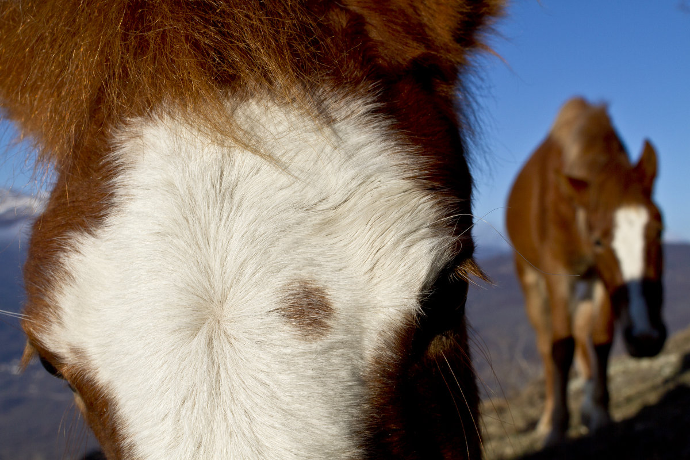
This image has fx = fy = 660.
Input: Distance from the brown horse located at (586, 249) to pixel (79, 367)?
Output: 2.29 m.
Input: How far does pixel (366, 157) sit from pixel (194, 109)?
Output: 0.33 m.
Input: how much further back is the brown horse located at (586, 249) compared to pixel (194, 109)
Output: 1.67 m.
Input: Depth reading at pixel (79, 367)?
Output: 1.22 m.
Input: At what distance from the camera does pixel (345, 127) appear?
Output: 1.25 m.
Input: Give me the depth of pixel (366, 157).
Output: 1.24 m.
